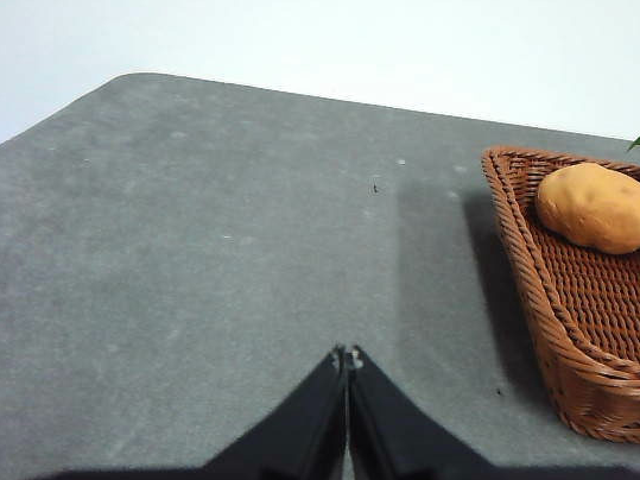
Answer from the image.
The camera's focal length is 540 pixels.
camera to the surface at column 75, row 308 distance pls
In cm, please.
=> Approximately 32.3 cm.
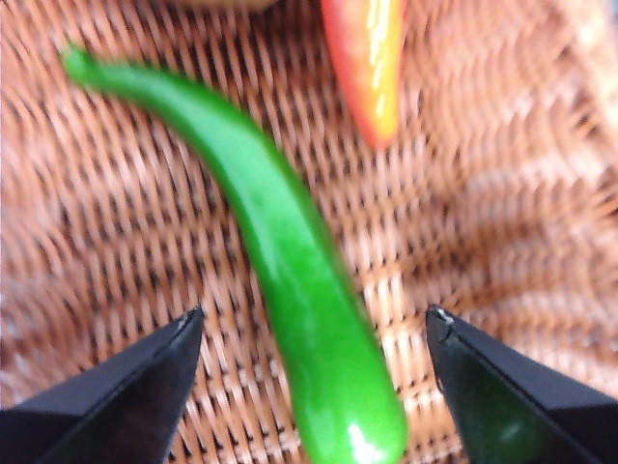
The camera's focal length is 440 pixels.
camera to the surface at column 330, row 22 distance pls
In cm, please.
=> Approximately 14.7 cm.
